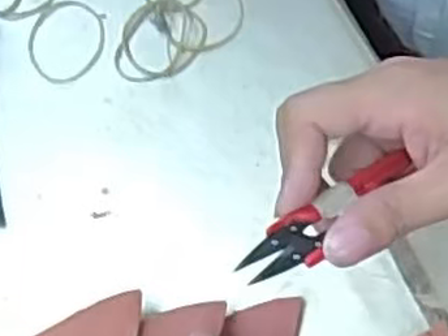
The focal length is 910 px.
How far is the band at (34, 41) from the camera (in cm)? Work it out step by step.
Opposite edges: (65, 0), (65, 84)
Actual size: about 4.9 cm
Apparent size = 84 - 0 = 84 px
Distance = focal length * actual size / apparent size = 910 * 4.9 / 84 = 53.1 cm
